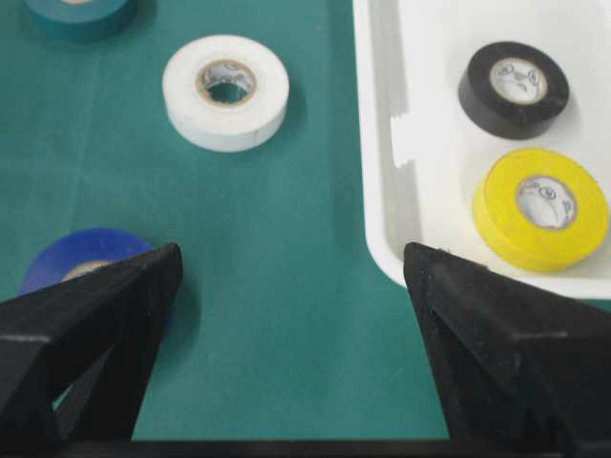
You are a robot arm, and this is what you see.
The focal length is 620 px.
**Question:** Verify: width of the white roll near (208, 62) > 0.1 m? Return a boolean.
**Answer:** False

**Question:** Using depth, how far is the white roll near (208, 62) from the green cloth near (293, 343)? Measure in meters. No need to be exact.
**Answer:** 0.18

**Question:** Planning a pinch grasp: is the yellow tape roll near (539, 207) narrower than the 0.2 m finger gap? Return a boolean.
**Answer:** True

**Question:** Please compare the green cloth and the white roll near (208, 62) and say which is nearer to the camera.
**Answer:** green cloth

